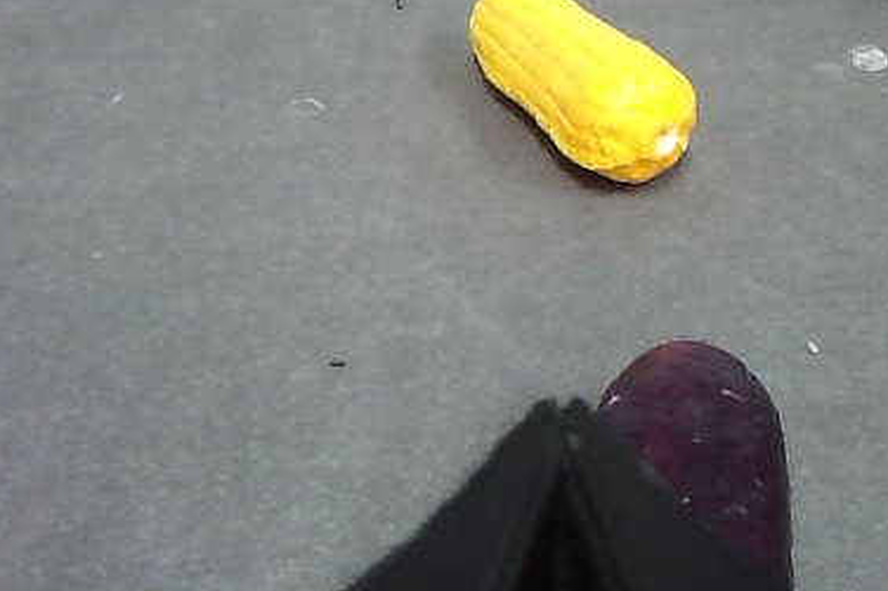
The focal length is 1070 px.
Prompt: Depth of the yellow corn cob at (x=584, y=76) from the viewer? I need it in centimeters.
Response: 36.1 cm.

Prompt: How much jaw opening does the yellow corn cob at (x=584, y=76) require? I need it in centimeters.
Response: 4.7 cm.

